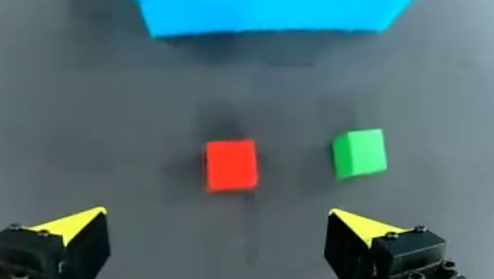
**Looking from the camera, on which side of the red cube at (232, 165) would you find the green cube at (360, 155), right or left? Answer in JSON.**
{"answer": "right"}

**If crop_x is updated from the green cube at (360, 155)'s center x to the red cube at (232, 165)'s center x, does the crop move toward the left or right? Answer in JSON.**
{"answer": "left"}

